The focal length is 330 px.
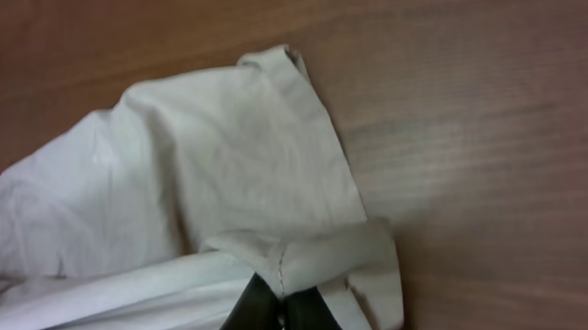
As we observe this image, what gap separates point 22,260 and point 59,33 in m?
0.30

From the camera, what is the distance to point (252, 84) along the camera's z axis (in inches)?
12.27

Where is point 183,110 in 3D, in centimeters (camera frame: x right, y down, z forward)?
(-11.2, -5.6, 33.2)

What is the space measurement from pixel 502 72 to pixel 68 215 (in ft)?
1.49

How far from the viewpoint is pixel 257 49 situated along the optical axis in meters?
0.32

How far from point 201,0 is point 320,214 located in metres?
0.27

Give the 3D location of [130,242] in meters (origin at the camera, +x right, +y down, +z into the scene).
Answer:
(-0.171, 0.082, 0.340)

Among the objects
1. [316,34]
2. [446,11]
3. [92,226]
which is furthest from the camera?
[92,226]

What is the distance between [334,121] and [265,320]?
238 millimetres

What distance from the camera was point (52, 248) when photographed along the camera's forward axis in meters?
0.37

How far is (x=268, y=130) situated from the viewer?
0.997 ft

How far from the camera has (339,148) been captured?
0.28 m

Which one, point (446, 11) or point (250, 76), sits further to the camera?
point (250, 76)

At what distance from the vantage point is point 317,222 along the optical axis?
279mm

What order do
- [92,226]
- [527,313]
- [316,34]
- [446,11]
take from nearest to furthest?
[527,313] → [446,11] → [316,34] → [92,226]

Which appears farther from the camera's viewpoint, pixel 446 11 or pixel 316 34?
pixel 316 34

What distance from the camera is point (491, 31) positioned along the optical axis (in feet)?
0.83

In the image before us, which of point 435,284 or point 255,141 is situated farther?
point 255,141

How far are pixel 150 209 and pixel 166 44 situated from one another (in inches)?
7.25

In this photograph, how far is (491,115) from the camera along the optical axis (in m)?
0.25

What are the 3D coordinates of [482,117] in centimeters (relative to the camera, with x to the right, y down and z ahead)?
(13.9, -3.5, 24.8)

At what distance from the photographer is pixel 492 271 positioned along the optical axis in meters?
0.23

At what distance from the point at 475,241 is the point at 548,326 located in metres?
0.06
